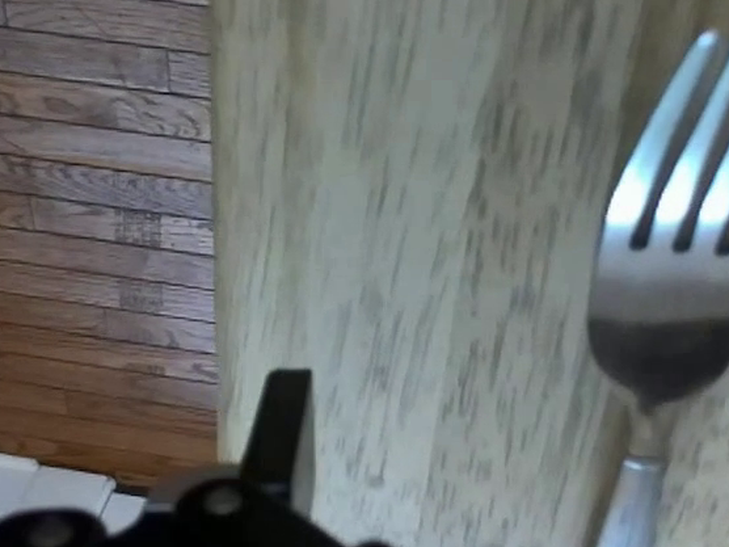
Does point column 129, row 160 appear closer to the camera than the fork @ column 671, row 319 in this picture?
No
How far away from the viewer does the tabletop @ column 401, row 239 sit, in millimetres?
167 mm
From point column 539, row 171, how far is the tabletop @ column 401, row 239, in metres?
0.027 m
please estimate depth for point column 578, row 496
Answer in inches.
7.7 in
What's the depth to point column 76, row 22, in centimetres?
120.6 cm
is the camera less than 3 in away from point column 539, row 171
No
